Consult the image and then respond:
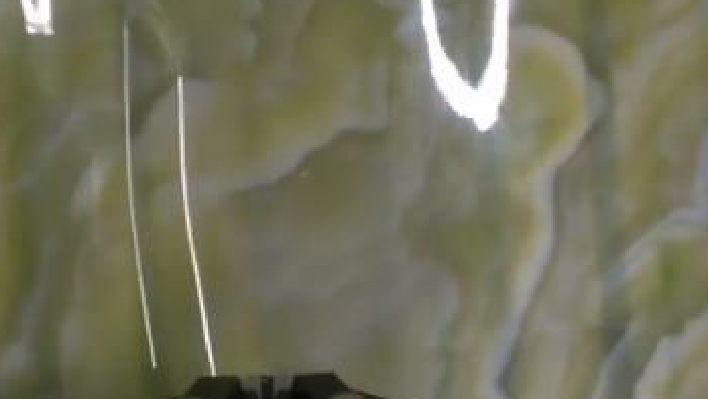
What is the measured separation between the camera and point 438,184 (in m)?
0.32

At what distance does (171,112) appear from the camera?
12.03 inches

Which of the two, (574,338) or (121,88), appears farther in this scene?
(574,338)

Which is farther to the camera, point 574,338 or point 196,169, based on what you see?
point 574,338

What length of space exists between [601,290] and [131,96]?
17.5 centimetres

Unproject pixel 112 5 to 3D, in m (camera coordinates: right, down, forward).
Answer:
(-0.081, -0.066, 0.302)

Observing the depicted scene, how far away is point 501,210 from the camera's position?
0.32 meters

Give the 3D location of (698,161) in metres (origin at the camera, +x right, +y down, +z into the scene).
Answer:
(0.118, -0.013, 0.328)

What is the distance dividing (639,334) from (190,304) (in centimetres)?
15.6

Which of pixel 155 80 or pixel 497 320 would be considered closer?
pixel 155 80

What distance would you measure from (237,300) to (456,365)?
0.259 feet

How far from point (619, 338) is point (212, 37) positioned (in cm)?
17.5

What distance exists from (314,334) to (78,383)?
0.08 metres

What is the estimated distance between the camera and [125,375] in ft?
1.02

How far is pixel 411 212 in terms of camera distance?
1.040 ft

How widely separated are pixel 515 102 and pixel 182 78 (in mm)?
115

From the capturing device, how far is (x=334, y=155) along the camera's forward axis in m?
0.31

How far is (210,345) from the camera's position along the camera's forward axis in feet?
1.02

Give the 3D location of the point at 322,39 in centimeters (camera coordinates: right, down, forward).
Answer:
(-1.1, -5.4, 30.8)

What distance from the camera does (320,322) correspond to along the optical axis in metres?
0.32

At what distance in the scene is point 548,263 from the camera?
326 millimetres
